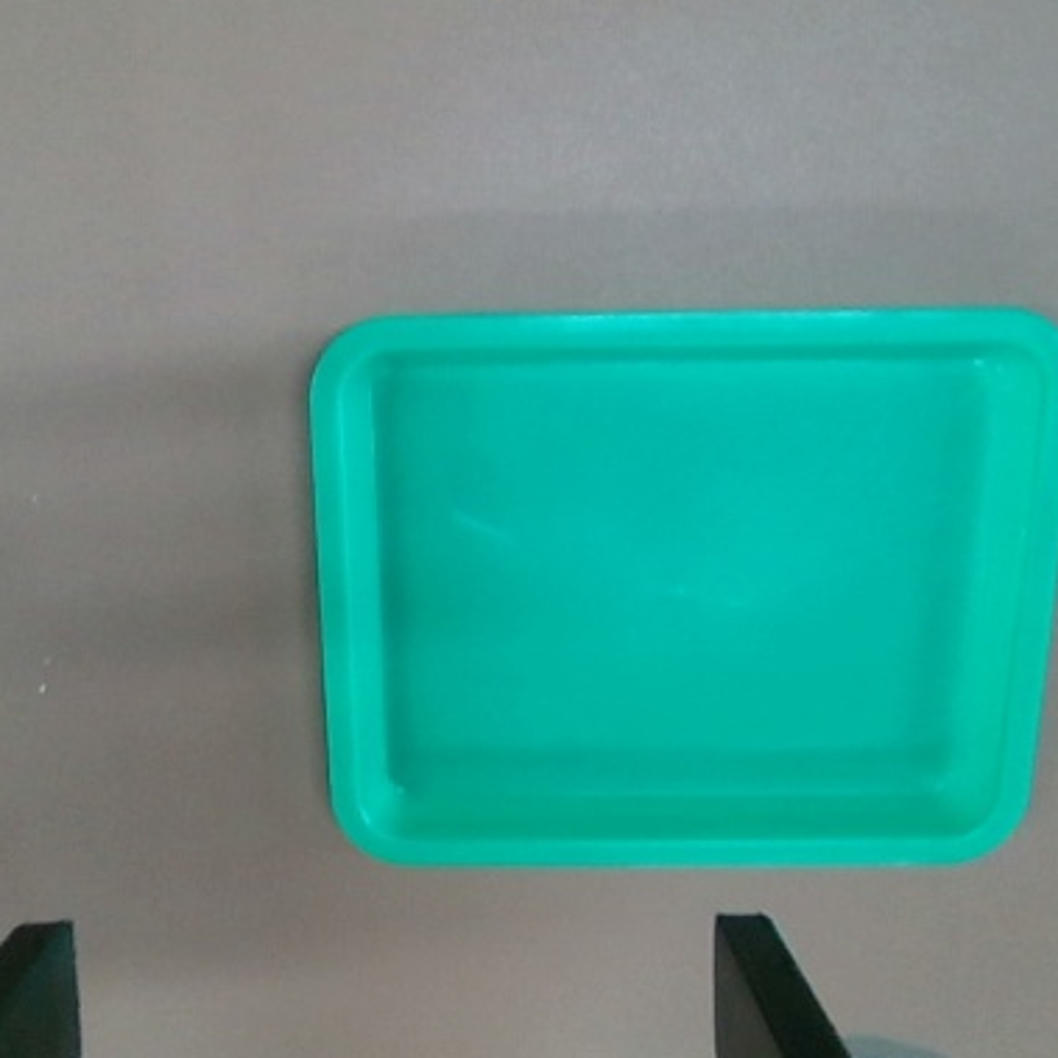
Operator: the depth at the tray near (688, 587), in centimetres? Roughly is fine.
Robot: Approximately 51 centimetres.
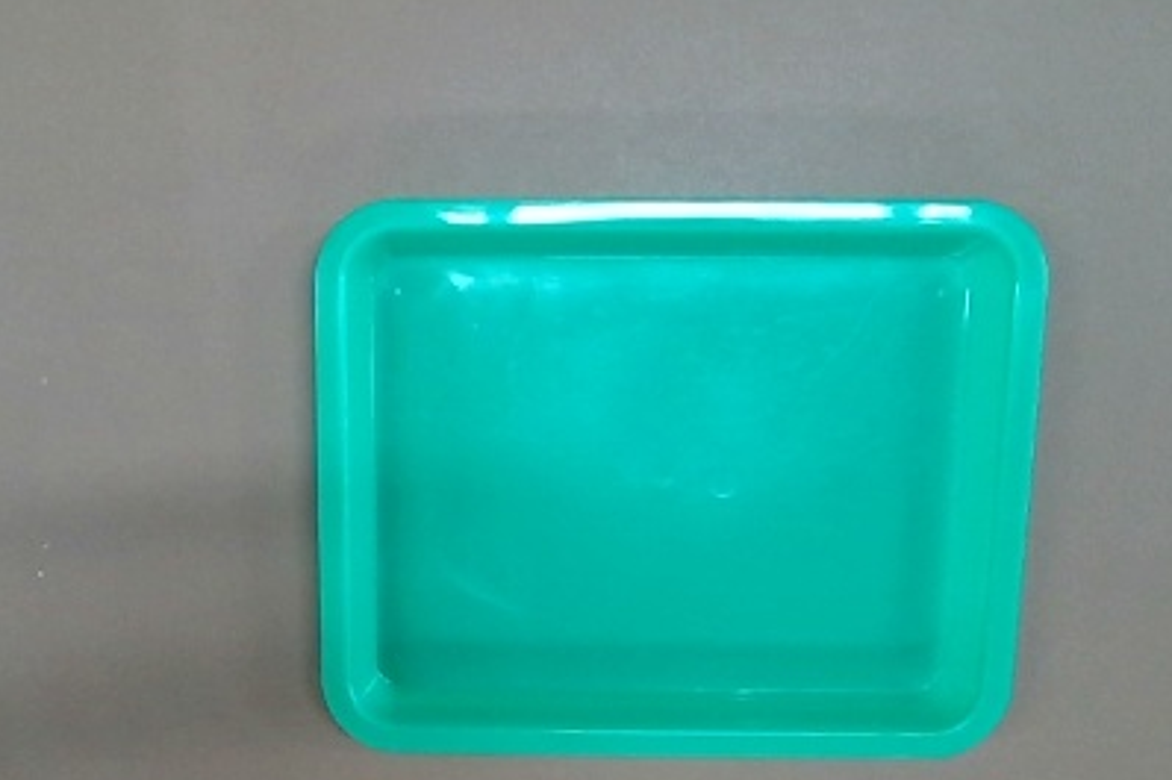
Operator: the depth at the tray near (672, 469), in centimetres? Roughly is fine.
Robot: Approximately 56 centimetres.
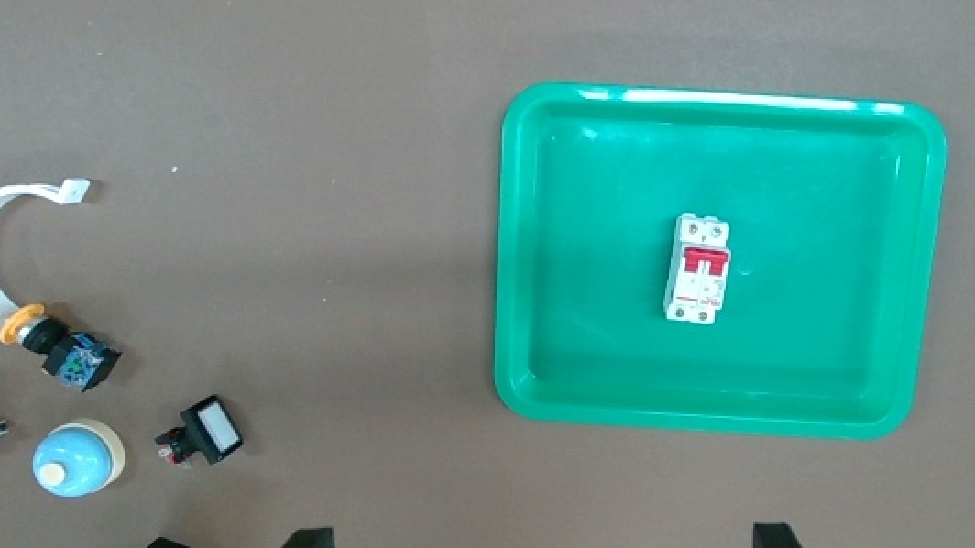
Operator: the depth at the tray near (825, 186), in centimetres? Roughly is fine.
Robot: Approximately 56 centimetres.
